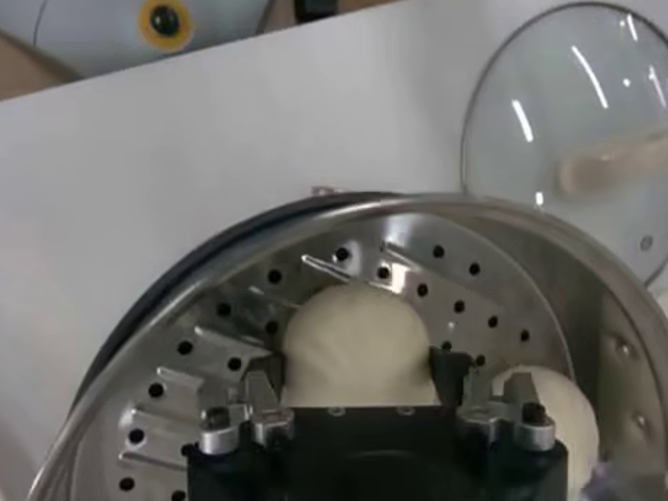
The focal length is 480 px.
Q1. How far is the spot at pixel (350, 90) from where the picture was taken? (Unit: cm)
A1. 38.6 cm from the camera.

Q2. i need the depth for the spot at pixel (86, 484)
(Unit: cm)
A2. Approximately 21.1 cm.

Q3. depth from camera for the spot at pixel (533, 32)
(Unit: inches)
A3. Roughly 16.9 in from the viewpoint.

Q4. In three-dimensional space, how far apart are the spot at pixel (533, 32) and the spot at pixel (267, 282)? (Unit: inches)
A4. 14.2 in or so.

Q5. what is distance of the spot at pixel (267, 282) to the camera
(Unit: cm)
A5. Approximately 22.9 cm.

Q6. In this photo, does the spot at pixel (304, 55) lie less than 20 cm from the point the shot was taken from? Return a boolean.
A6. false

